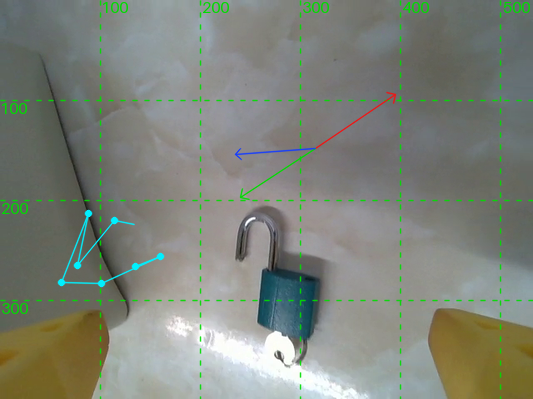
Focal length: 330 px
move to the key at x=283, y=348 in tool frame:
right 0.7 centimetres, down 4.6 centimetres, forward 3.2 centimetres
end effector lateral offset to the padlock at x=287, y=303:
right 0.8 centimetres
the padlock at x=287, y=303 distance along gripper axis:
3.4 centimetres
